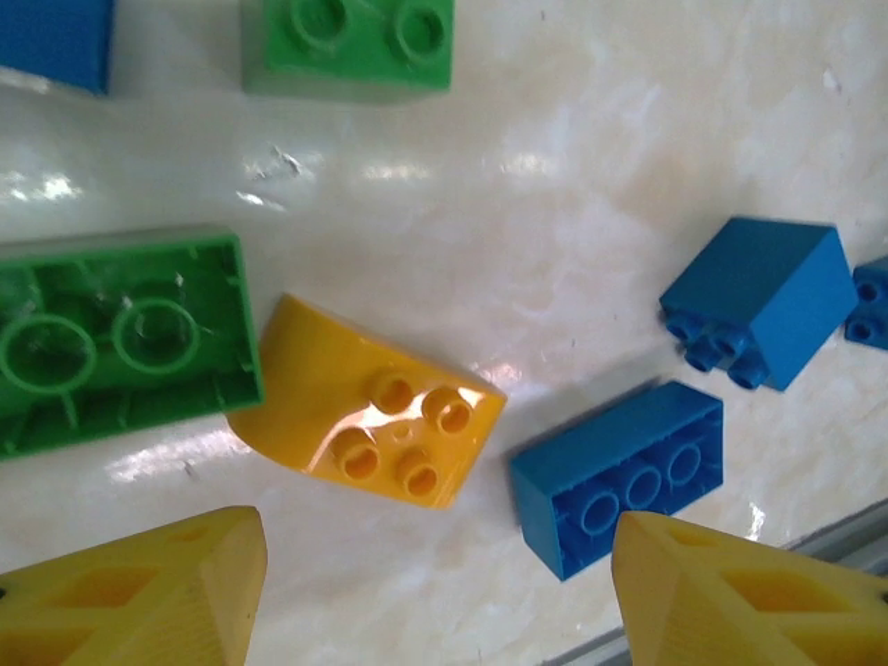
Operator: Which way, right or left, is the wrong direction to pan the camera to centre the green brick seen at [128, 336]?
Robot: right
Operator: Starting at the green brick seen at [128, 336] in the picture, which direction, right or left, leads horizontally to the yellow block seen at [362, 415]?
Robot: right
Operator: If the photo were read like a map with north at the top, which of the green brick seen at [128, 336] or the blue brick seen at [645, 454] would be further north?
Robot: the green brick
Operator: Would a rightward swipe starting at the blue brick seen at [645, 454], as seen by the camera, head toward the yellow block seen at [362, 415]?
Robot: no
Operator: Imagine arms parked at each side of the frame. Which arm, left or right, would need to stretch more to reach the blue brick seen at [645, 454]?
Robot: left
